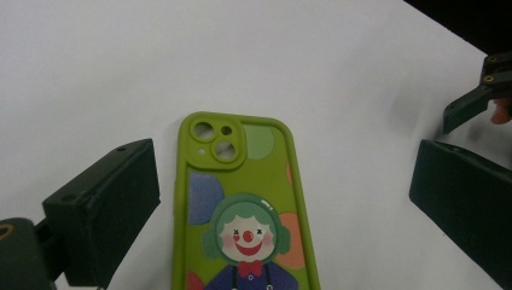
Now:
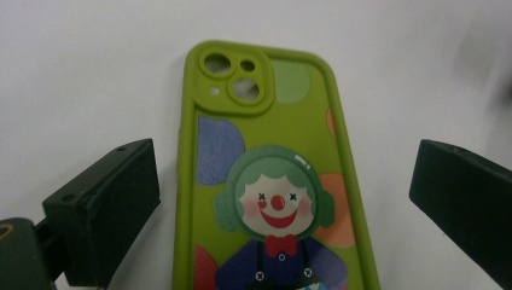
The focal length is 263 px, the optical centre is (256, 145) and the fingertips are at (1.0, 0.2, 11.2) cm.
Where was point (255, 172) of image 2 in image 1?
[231, 213]
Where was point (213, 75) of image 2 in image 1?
[200, 139]
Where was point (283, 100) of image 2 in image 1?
[252, 157]
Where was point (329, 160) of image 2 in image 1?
[286, 202]
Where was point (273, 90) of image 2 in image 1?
[245, 149]
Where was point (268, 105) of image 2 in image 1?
[242, 162]
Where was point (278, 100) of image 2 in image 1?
[249, 157]
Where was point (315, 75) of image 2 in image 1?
[278, 136]
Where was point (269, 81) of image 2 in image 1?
[242, 142]
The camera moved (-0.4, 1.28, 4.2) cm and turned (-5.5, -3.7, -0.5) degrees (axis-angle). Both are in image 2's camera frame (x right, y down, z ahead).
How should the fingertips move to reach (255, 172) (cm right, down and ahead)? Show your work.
Same point in image 1: (231, 213)
Lens distortion: small, but the parallax is too slight for a reliable depth
Depth ~ 10.6 cm
Right of the camera = (x - centre x) * depth / focal length = (255 - 256) * 10.6 / 263 = 0.0 cm
Down from the camera = (y - centre y) * depth / focal length = (172 - 145) * 10.6 / 263 = 1.1 cm
Offset = (right, down, depth) - fingertips = (0.0, 1.1, 10.6) - (1.0, 0.2, 11.2) = (-1.0, 0.9, -0.6) cm
Would the fingertips close on that exact spot? yes
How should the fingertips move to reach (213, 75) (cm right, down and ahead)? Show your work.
Same point in image 1: (200, 139)
Lens distortion: small
Without the rotation = (200, 139) rotated by (5.5, 3.7, 0.5) degrees = (217, 113)
Shift in y = 113 - 75 = 38 px
Pixels from centre = 113 - 145 = -32 px
Depth = (focal length * move down - pixels from centre * move ahead) / shift = (263 * 1.28 - (-32) * 4.2) / 38 = (336.64 - (-134.4)) / 38 = 471.04 / 38 = 12.4 cm
Right of the camera = (x - centre x) * depth / focal length = (213 - 256) * 12.4 / 263 = -2.0 cm
Down from the camera = (y - centre y) * depth / focal length = (75 - 145) * 12.4 / 263 = -3.3 cm
Offset = (right, down, depth) - fingertips = (-2.0, -3.3, 12.4) - (1.0, 0.2, 11.2) = (-3.0, -3.5, 1.2) cm
Would the fingertips close on that exact spot? no
